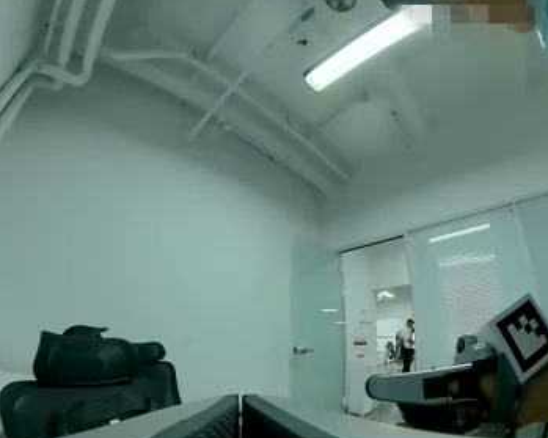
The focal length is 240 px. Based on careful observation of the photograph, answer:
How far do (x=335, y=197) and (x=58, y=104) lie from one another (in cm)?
375.1

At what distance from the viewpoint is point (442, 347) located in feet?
7.077

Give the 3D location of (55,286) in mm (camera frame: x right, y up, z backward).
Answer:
(-1358, -347, -1077)

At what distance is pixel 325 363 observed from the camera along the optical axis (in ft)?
8.585

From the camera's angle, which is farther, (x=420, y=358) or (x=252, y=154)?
(x=252, y=154)

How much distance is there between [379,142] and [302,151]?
3.748ft

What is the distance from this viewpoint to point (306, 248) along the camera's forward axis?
3249 millimetres

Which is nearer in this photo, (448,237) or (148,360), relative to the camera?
(148,360)

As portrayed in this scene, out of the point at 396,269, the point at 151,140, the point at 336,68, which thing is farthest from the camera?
the point at 396,269

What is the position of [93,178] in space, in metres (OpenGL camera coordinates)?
(-1.354, 0.386, -1.559)

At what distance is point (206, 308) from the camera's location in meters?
1.894

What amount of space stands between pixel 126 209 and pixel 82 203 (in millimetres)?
343

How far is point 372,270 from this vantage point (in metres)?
3.261

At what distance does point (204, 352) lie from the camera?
1.706 m

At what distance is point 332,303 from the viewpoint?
311.3 centimetres

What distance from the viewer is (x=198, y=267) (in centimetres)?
200.2

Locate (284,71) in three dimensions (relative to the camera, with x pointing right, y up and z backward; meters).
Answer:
(0.154, 1.659, -2.612)

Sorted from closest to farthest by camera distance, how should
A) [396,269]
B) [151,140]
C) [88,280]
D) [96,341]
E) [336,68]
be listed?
[96,341] < [88,280] < [336,68] < [151,140] < [396,269]

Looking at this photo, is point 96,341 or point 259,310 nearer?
point 96,341

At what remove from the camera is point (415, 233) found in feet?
9.620

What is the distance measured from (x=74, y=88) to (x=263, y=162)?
2370 mm

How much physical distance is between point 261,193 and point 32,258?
250.3 centimetres

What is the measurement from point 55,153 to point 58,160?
75mm
